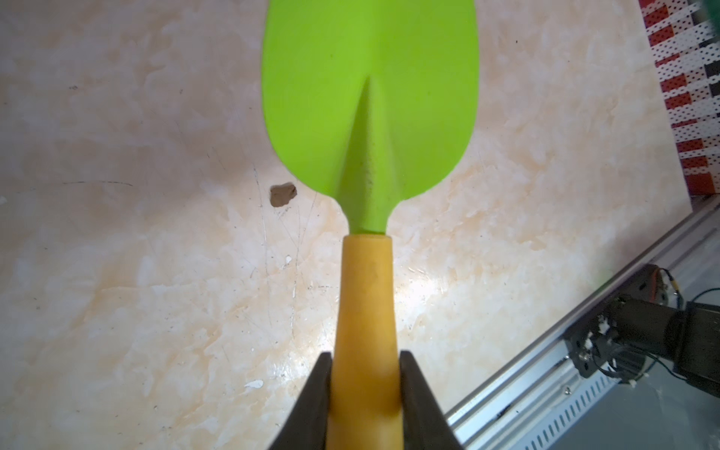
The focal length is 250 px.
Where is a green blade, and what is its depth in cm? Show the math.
Location: (371, 68)
Edge pixels: (265, 116), (474, 116)
Size in pixels = 474 - 265 = 209 px
Actual size: about 7.5 cm
Distance = focal length * actual size / size in pixels = 250 * 7.5 / 209 = 9.0 cm
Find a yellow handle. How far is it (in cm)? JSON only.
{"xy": [366, 405], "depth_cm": 6.9}
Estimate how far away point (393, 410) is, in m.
0.068
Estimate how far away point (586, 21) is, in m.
0.356
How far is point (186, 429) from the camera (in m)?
0.237
